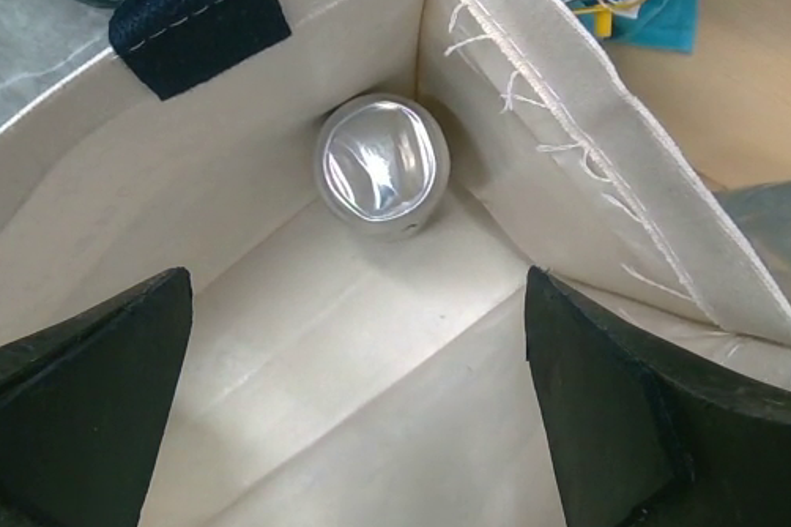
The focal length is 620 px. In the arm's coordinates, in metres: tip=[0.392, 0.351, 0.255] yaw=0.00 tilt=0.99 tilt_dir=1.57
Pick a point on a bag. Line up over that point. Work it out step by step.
Bag: pixel (355, 442)
Spot straight below the gripper: (371, 281)
Gap right in the picture ≈ -0.008 m
Gap up in the picture ≈ -0.090 m
Picture right, in the arm's axes = (cos(yaw), sin(yaw)) = (cos(0.00), sin(0.00)) = (1.000, 0.000)
Picture up, in the arm's axes = (-sin(yaw), cos(yaw)) = (0.000, 1.000)
Move = gap right · picture right + gap up · picture up = -0.008 · (1.000, 0.000) + (-0.090) · (0.000, 1.000) = (-0.008, -0.090) m
New position = tip + move = (0.392, 0.351) + (-0.008, -0.090) = (0.384, 0.261) m
Length of the move = √((-0.008)² + (-0.090)²) = 0.090 m
Lined up before moving (within 0.02 m)? 0.090 ≥ 0.02, so no
